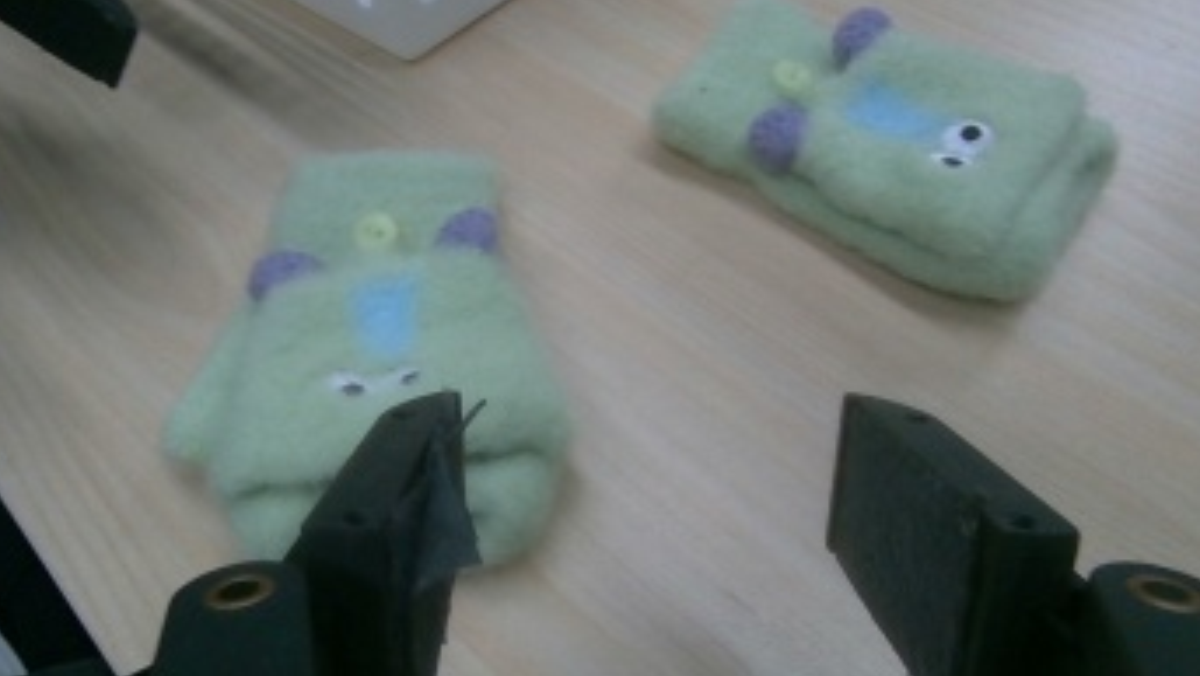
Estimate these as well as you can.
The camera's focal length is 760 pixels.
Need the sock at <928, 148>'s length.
10.7 centimeters.

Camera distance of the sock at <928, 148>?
18.5 centimeters.

